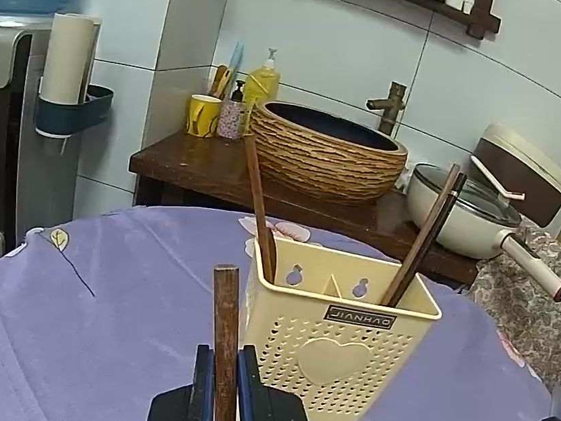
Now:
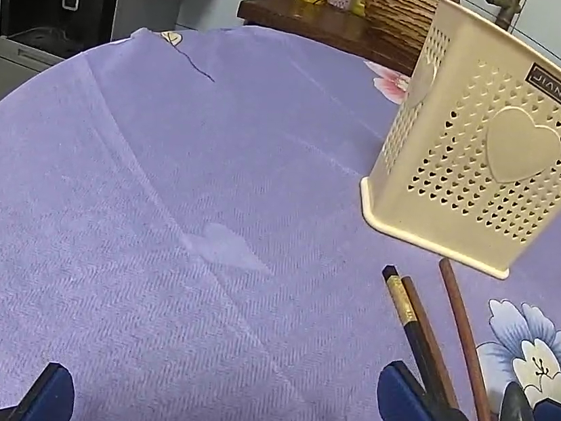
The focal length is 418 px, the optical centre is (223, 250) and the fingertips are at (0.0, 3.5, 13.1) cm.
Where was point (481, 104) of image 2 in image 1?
[286, 343]
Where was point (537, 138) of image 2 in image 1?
[345, 352]
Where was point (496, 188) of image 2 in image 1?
[318, 388]
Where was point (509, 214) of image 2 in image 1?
[336, 400]
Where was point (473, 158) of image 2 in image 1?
[291, 374]
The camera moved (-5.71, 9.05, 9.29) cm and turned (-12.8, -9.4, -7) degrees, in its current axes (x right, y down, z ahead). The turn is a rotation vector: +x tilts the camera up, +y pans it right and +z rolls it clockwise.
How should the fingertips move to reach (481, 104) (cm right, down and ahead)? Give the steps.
In image 1: (286, 343)
Lens distortion: too large to triangulate
Depth ≈ 19.1 cm
Right of the camera ≈ 14.4 cm
Down from the camera ≈ -8.2 cm
Offset = (right, down, depth) - fingertips = (14.4, -8.2, 19.1) - (0.0, 3.5, 13.1) = (14.4, -11.7, 6.0) cm
Between the fingers? no
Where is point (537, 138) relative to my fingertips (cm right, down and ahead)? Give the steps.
In image 1: (345, 352)
Lens distortion: too large to triangulate
Depth ≈ 19.1 cm
Right of the camera ≈ 18.8 cm
Down from the camera ≈ -6.7 cm
Offset = (right, down, depth) - fingertips = (18.8, -6.7, 19.1) - (0.0, 3.5, 13.1) = (18.8, -10.2, 6.0) cm
Between the fingers? no
